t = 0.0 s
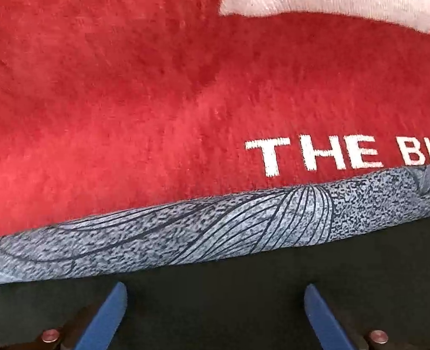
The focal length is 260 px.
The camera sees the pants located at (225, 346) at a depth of 9.5 centimeters.
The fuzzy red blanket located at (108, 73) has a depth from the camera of 13.4 centimeters.
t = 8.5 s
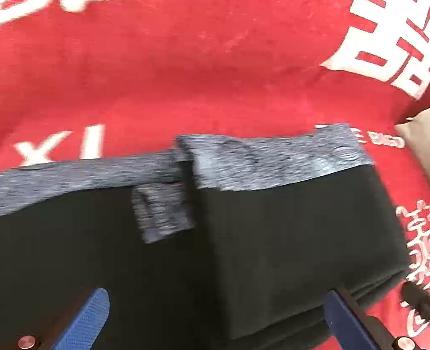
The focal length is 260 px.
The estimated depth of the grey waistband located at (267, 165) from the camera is 19.6 centimeters.
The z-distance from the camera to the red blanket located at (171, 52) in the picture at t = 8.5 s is 21.5 centimeters.
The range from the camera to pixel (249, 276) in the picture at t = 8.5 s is 14.5 centimeters.
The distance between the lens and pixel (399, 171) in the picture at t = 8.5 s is 34.0 centimeters.
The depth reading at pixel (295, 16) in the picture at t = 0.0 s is 11.9 centimeters.
